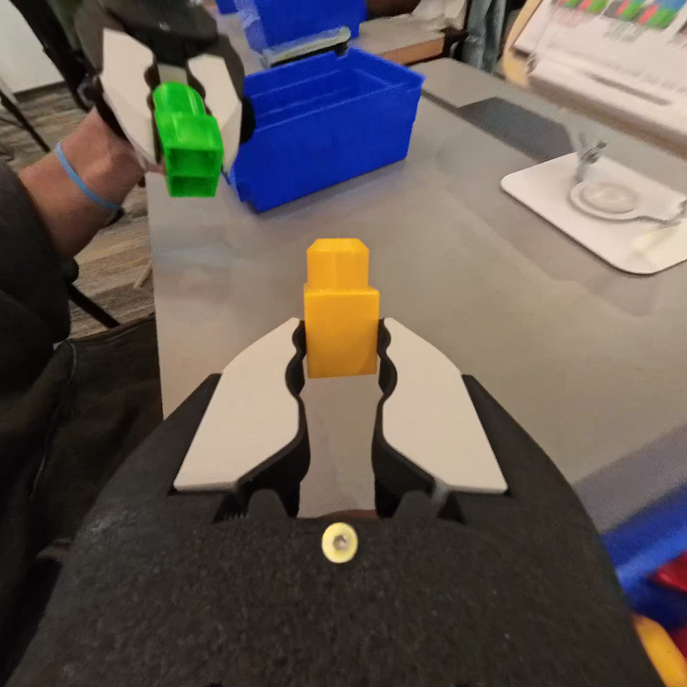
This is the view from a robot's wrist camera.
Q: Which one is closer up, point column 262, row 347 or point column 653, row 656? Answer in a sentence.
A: Point column 262, row 347 is closest.
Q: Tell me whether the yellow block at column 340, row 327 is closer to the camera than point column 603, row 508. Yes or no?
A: yes
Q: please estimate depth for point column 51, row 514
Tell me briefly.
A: Maybe 27.3 centimetres.
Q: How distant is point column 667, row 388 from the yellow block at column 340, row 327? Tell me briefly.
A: Approximately 30.0 centimetres.
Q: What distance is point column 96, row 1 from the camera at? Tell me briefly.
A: Roughly 18.6 centimetres from the viewpoint.
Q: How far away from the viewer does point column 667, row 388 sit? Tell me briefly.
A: Somewhere near 24.0 centimetres.
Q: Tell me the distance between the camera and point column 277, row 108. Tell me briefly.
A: Roughly 50.0 centimetres.
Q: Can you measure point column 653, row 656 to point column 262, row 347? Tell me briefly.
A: ~23.7 centimetres
